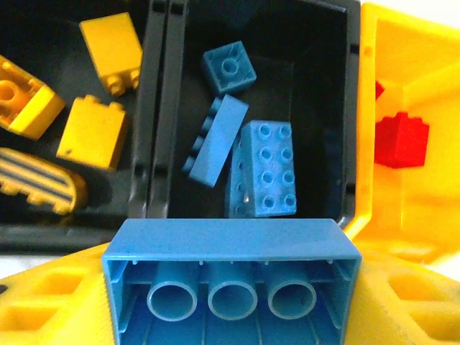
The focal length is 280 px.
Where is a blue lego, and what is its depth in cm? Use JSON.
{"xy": [197, 282], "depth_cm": 7.8}
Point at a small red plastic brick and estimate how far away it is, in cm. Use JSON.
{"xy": [401, 136], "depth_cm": 23.7}
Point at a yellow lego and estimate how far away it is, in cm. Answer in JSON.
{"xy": [111, 37], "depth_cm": 18.5}
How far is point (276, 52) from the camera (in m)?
0.235
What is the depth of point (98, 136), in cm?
18.0
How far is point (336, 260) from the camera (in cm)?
7.6
